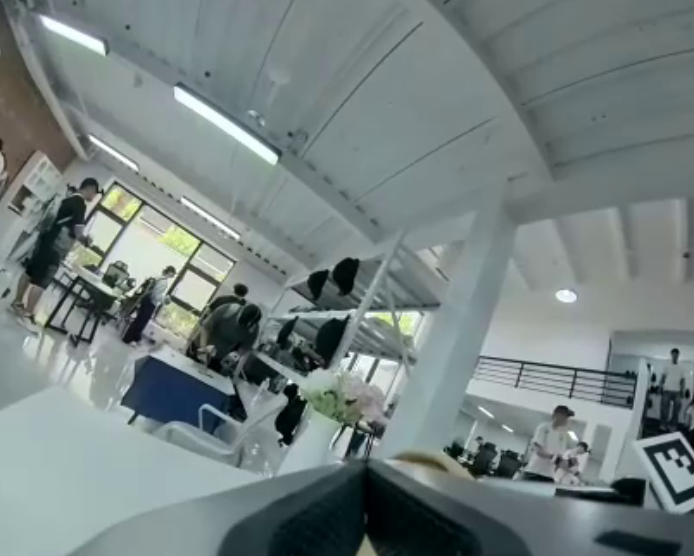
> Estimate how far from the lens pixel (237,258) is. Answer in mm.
4608 mm
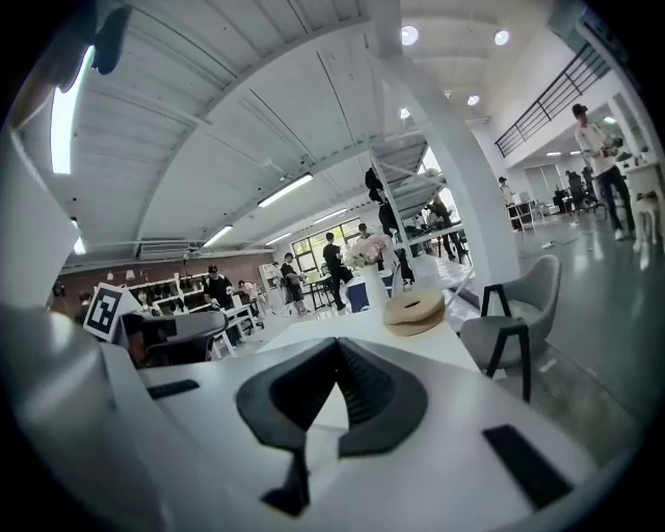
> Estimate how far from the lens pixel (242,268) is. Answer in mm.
4766 mm
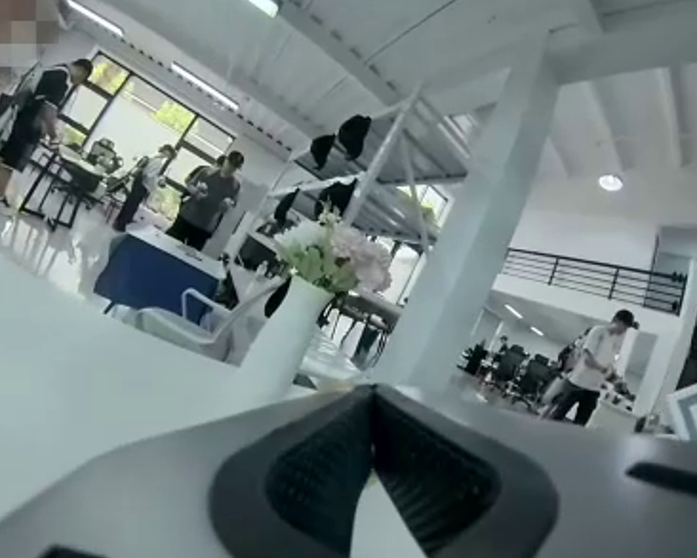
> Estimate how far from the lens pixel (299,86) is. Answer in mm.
3173 mm
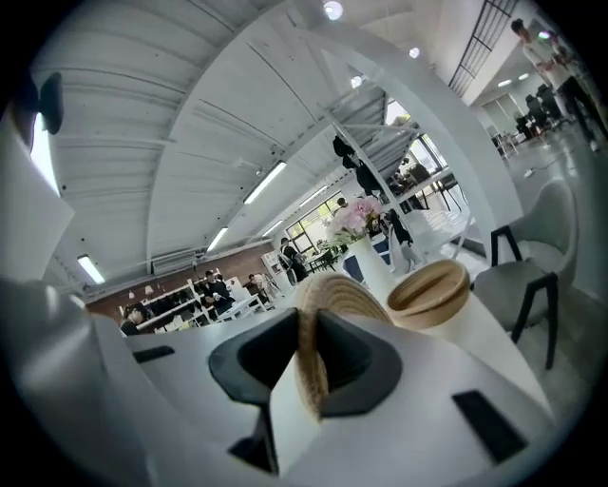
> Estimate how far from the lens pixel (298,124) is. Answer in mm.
2019 mm
